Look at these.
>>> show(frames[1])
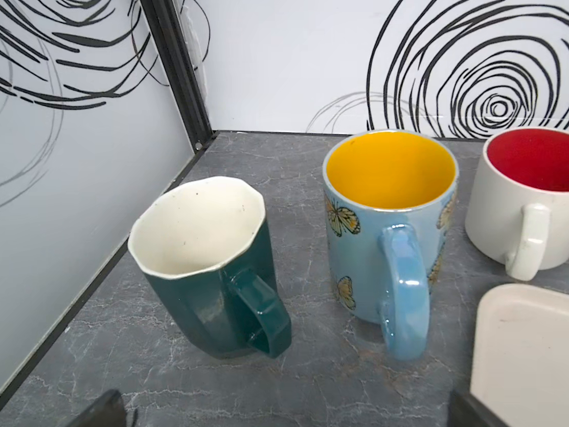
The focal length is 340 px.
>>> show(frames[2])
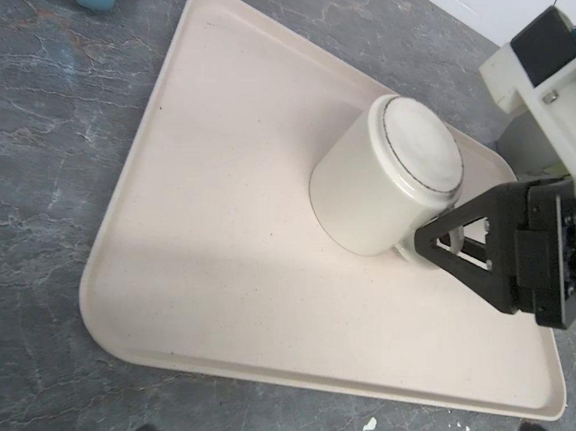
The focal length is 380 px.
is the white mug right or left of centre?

right

